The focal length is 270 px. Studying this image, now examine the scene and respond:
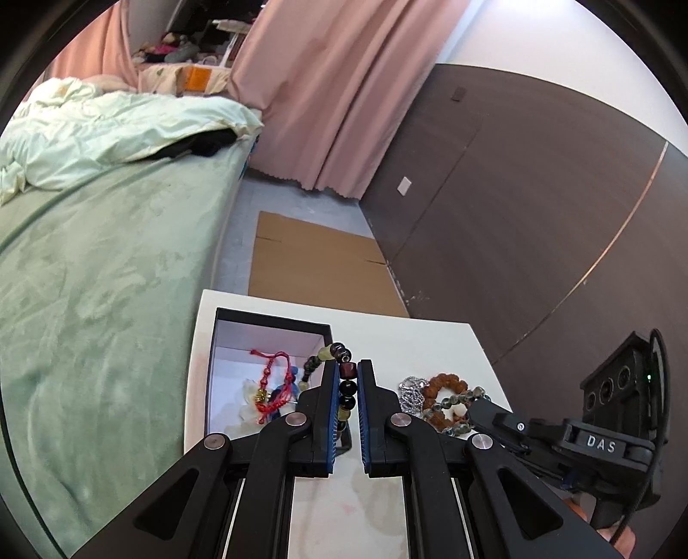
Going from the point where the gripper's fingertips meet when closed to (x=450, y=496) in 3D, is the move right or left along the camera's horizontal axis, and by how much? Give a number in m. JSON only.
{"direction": "right", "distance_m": 0.025}

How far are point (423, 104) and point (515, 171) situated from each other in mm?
869

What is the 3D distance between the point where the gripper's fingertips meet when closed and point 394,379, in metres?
0.195

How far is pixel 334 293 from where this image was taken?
3.465ft

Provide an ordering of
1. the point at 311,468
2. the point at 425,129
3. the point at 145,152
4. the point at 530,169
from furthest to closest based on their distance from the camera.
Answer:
the point at 425,129, the point at 530,169, the point at 145,152, the point at 311,468

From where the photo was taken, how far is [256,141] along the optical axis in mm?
1236

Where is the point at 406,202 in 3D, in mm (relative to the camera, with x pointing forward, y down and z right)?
(1280, -500, 311)

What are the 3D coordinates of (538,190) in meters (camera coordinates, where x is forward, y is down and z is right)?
(0.627, -0.345, 0.611)

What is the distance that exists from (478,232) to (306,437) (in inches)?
38.06

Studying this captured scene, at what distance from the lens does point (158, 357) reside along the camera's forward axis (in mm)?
203

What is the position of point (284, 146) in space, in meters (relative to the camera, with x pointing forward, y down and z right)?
(1.314, -0.879, -0.355)

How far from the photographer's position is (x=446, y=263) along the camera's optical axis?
0.989 metres

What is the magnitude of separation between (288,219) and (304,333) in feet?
3.863

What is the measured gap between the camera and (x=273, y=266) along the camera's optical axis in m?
1.015

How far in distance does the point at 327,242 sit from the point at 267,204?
0.409 metres

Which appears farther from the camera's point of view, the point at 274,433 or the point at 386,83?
the point at 386,83

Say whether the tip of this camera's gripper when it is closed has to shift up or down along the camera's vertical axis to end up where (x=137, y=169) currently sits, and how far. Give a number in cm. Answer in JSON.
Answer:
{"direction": "up", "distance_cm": 29.8}

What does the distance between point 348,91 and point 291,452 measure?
1559 millimetres

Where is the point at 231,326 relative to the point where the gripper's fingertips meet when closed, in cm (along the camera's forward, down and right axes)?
(8.7, -1.1, -10.1)

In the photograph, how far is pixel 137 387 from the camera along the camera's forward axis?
0.172 metres

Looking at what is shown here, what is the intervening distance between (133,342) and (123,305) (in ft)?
0.158

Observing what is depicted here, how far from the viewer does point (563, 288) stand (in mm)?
547

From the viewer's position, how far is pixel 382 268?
133.0 cm

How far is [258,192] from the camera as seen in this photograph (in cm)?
137.2

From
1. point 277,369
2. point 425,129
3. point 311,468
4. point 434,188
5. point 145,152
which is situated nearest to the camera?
point 311,468

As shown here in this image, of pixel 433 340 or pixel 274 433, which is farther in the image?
pixel 433 340

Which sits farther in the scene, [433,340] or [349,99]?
[349,99]
